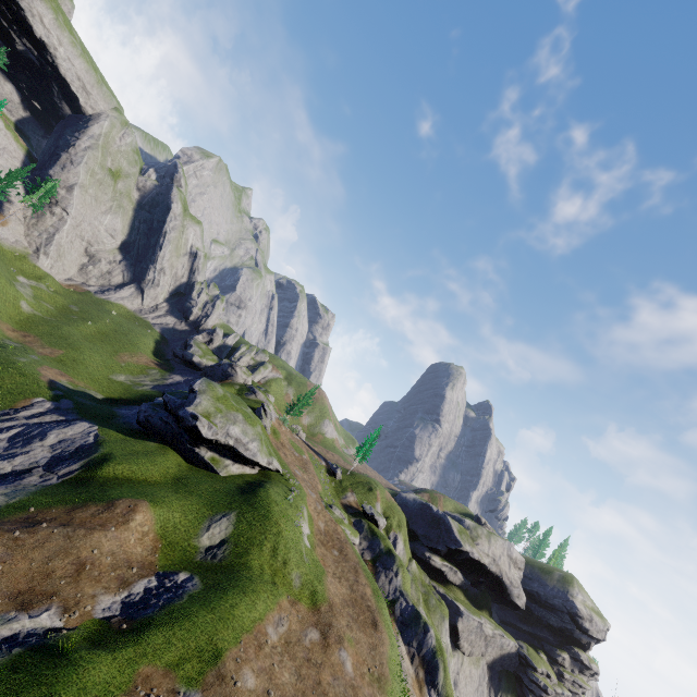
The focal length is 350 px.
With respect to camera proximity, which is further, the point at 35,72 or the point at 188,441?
the point at 35,72

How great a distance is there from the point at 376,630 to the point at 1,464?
105ft

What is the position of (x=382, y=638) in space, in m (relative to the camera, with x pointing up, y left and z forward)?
(-23.01, -2.72, 27.62)

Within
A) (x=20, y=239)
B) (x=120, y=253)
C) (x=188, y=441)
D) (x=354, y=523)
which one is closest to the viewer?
(x=188, y=441)

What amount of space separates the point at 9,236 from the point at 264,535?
6832cm

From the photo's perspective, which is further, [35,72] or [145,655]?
[35,72]

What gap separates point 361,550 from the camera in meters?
45.0

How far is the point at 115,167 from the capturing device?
3054 inches

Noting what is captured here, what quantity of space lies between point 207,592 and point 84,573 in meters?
6.76

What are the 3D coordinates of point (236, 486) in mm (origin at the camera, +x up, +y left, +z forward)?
(-12922, 10470, 32688)

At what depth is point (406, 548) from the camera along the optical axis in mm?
56188

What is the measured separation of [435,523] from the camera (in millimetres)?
62500

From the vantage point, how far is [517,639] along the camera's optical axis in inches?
2498

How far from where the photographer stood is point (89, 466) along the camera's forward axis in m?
27.9

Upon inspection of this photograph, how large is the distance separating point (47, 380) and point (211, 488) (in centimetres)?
2365

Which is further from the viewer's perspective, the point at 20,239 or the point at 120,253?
the point at 120,253

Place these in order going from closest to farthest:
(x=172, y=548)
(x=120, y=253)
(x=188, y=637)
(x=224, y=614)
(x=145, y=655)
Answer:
(x=145, y=655), (x=188, y=637), (x=224, y=614), (x=172, y=548), (x=120, y=253)

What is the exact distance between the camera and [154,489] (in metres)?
27.8

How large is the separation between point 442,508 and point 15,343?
2966 inches

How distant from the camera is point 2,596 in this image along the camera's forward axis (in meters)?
16.3

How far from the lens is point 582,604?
64062 millimetres

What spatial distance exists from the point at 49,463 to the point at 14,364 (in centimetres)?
1720

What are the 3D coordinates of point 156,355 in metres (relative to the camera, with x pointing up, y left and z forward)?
(-1.32, 35.85, 65.00)
